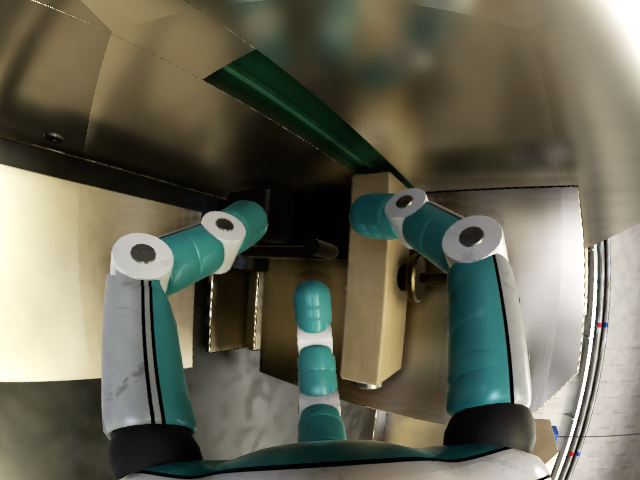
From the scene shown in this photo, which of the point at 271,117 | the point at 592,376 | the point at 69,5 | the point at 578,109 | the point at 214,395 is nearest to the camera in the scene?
the point at 69,5

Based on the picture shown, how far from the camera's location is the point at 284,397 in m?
0.304

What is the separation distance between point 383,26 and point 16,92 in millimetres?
144

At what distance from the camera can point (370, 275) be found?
6.33 inches

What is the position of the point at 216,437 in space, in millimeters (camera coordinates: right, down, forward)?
(-92, 175, 224)

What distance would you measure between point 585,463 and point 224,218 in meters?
5.843

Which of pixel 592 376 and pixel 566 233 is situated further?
pixel 592 376

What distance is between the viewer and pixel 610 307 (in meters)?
2.886

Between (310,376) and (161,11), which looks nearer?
(161,11)

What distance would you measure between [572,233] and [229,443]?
0.315 m

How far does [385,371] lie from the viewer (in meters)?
0.156

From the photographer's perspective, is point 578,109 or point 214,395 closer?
point 578,109

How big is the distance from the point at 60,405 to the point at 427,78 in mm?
250

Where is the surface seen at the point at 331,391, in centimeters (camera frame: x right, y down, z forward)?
(0.5, 6.6, 12.4)

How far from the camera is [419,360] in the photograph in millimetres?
175

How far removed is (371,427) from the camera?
50.6 cm

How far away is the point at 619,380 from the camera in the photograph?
257.4 cm

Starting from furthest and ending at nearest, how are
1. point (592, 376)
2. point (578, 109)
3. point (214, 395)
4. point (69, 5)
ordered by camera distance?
point (592, 376)
point (214, 395)
point (578, 109)
point (69, 5)

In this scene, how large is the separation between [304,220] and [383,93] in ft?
0.434

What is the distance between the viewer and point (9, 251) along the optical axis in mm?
107

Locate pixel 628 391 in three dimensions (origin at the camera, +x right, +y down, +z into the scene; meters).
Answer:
(4.465, 2.193, 2.434)

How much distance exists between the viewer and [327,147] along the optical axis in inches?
6.12

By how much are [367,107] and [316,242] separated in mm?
56
